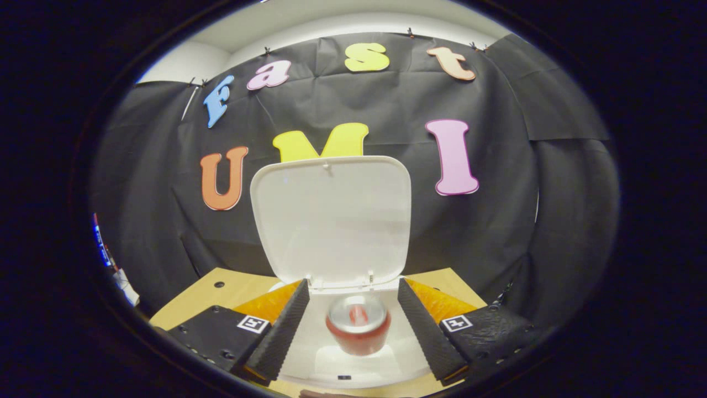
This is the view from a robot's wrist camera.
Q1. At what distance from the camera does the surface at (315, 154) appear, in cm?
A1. Maybe 57.0 centimetres.

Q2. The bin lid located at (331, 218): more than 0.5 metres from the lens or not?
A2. Nope.

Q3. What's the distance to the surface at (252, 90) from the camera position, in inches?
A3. Roughly 21.1 inches from the viewpoint.

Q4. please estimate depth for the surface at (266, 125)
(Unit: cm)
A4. Approximately 56.5 centimetres.

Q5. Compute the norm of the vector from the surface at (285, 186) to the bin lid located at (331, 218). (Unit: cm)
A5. Roughly 7.2 centimetres.

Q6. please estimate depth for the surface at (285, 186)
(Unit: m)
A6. Depth: 0.197 metres.

